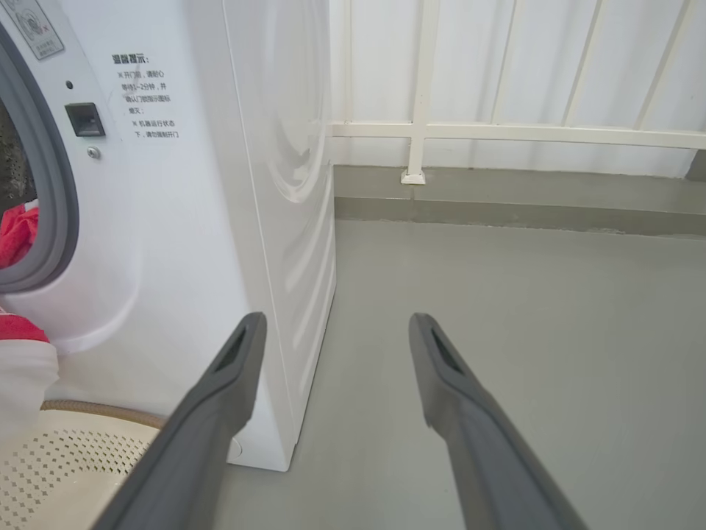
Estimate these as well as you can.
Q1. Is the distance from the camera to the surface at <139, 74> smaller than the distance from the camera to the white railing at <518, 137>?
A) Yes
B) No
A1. A

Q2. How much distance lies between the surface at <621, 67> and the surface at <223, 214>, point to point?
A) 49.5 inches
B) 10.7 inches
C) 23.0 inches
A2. A

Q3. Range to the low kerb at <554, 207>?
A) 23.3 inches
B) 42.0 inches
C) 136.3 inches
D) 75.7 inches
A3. B

